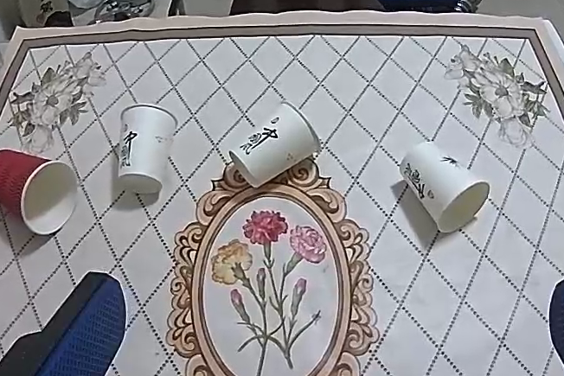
Relative to the camera, the white paper cup near column 448, row 190 sits at a depth of fifty-four centimetres.
A grasp on the white paper cup near column 448, row 190 requires a jaw opening of about six centimetres.
At its longest, the white paper cup near column 448, row 190 measures roughly ten centimetres.
From the look of it, the red cup near column 35, row 187 is fifty-one centimetres from the camera.
